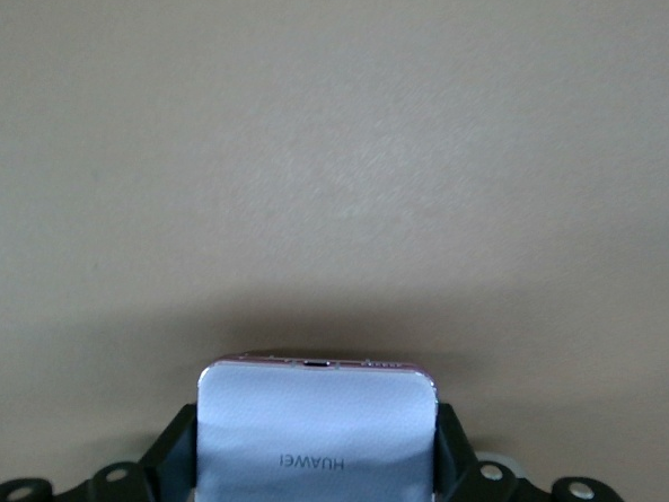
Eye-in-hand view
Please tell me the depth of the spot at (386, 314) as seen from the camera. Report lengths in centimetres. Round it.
15 cm
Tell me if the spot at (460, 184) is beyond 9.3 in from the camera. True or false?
false
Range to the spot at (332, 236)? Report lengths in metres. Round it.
0.15 m
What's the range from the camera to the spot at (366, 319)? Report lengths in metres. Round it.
0.15 m
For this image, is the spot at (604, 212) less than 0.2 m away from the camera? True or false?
true
